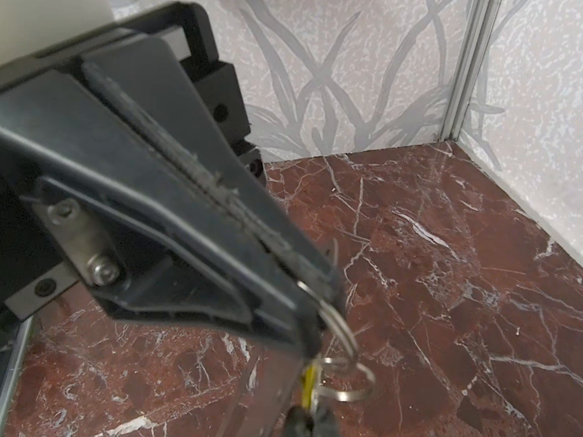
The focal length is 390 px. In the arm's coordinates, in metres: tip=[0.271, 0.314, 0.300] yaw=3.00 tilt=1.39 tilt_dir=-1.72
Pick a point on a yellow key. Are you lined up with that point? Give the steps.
Yellow key: pixel (308, 383)
Where the gripper would land if lowered straight down: (300, 423)
Offset right in the image ≈ 0.002 m
Offset up in the image ≈ 0.003 m
Image right, in the arm's axes = (cos(yaw), sin(yaw)) = (cos(3.00), sin(3.00)) = (-0.990, 0.141)
Image up, in the arm's axes = (-sin(yaw), cos(yaw)) = (-0.141, -0.990)
Move = offset right · image right + offset up · image up = 0.002 · (-0.990, 0.141) + 0.003 · (-0.141, -0.990) = (-0.002, -0.003) m
Goal = tip + move = (0.271, 0.314) + (-0.002, -0.003) = (0.269, 0.311) m
Distance to move = √((-0.002)² + (-0.003)²) = 0.004 m
Lined up (within 0.02 m)? 0.004 < 0.02, so yes
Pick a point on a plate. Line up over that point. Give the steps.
Plate: pixel (245, 428)
Where the gripper would land if lowered straight down: (300, 423)
Offset right in the image ≈ -0.037 m
Offset up in the image ≈ 0.129 m
Image right, in the arm's axes = (cos(yaw), sin(yaw)) = (cos(3.00), sin(3.00)) = (-0.990, 0.141)
Image up, in the arm's axes = (-sin(yaw), cos(yaw)) = (-0.141, -0.990)
Move = offset right · image right + offset up · image up = -0.037 · (-0.990, 0.141) + 0.129 · (-0.141, -0.990) = (0.018, -0.133) m
Goal = tip + move = (0.271, 0.314) + (0.018, -0.133) = (0.289, 0.181) m
Distance to move = √(0.018² + (-0.133)²) = 0.134 m
Already lined up (within 0.02 m)? 0.134 ≥ 0.02, so no
